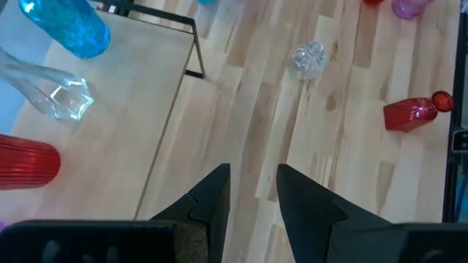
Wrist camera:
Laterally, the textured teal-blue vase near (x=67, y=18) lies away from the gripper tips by 8.0 inches to the left.
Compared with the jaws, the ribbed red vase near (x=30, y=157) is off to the left.
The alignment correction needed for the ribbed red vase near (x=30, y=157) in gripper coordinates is 9.5 inches to the left and 2.3 inches down.
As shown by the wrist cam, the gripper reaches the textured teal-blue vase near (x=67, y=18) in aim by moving up.
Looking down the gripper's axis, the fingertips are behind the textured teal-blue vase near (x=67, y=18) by 7.9 inches.
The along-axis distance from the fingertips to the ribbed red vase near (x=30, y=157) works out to 5.5 inches.
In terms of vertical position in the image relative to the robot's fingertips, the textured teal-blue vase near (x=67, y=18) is further up.
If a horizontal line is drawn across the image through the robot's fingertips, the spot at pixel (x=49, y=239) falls below it.
